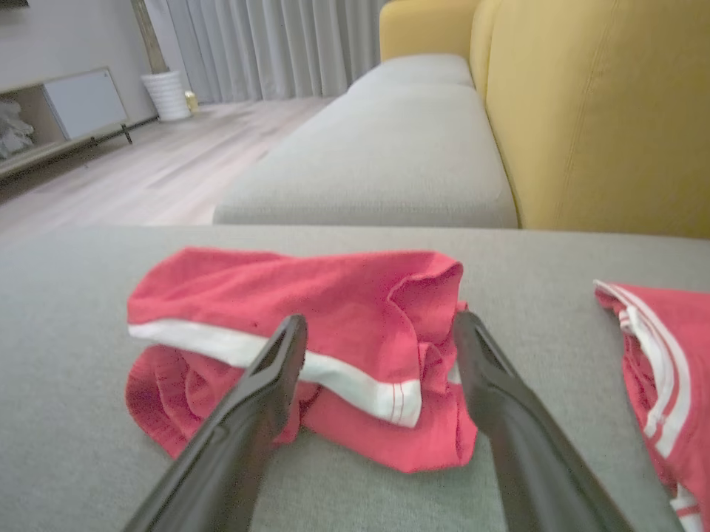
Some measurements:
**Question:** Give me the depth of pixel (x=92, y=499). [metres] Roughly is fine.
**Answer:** 0.21 m

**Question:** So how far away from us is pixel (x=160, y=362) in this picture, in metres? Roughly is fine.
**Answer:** 0.23 m

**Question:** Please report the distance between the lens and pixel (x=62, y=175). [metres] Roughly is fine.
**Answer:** 2.26 m

